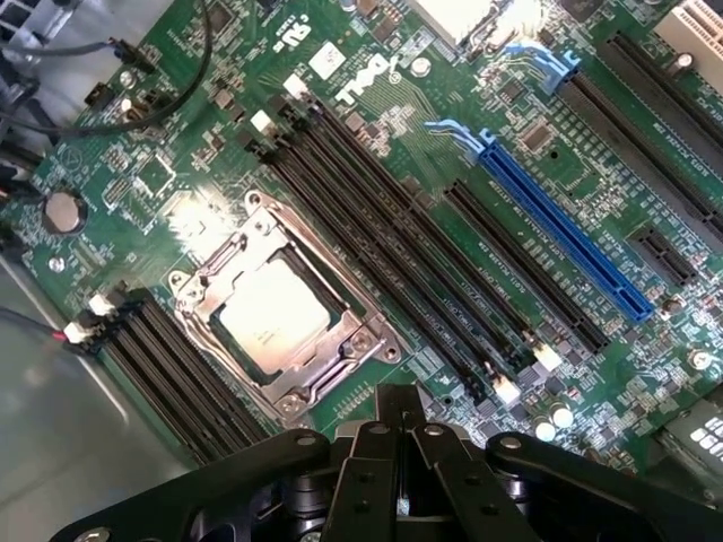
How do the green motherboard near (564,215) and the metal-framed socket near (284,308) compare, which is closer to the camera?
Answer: the green motherboard
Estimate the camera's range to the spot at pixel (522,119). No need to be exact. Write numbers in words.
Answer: eighteen centimetres
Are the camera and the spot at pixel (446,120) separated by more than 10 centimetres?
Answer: yep
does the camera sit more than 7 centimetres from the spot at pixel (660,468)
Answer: yep
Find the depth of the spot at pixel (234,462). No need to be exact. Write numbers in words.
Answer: nine centimetres
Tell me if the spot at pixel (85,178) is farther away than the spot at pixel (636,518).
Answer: yep
